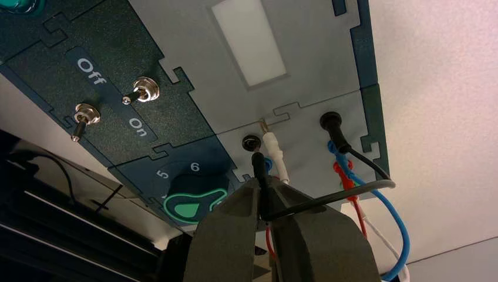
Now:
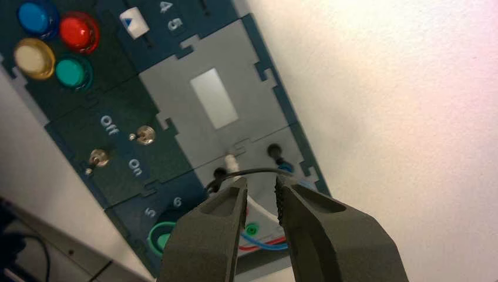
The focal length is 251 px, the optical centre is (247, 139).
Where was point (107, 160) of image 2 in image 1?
[98, 117]
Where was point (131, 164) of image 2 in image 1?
[132, 124]
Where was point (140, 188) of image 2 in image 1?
[146, 150]
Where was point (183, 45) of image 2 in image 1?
out of view
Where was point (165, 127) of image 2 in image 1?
[173, 79]
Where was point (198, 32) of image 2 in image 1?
out of view
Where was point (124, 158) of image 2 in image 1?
[121, 117]
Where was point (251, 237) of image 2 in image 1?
hidden
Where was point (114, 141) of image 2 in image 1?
[103, 95]
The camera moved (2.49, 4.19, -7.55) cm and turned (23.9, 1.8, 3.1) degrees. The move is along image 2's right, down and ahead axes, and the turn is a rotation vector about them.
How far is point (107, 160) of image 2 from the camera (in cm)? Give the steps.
Same point in image 1: (98, 117)
Lens distortion: small
Without the rotation = (98, 117) rotated by (-23.9, -1.8, -3.1) degrees = (79, 235)
Parallax in y = 235 - 160 = 75 px
Pixels from centre = 235 - 139 = 96 px
Depth = (focal length * move down - pixels from centre * move ahead) / parallax = (251 * 4.19 - 96 * (-7.55)) / 75 = (1051.69 - (-724.8)) / 75 = 1776.49 / 75 = 23.7 cm
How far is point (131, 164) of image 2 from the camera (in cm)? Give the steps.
Same point in image 1: (132, 124)
Lens distortion: small
Without the rotation = (132, 124) rotated by (-23.9, -1.8, -3.1) degrees = (116, 241)
Parallax in y = 241 - 164 = 77 px
Pixels from centre = 241 - 139 = 102 px
Depth = (focal length * move down - pixels from centre * move ahead) / parallax = (251 * 4.19 - 102 * (-7.55)) / 77 = (1051.69 - (-770.1)) / 77 = 1821.79 / 77 = 23.7 cm
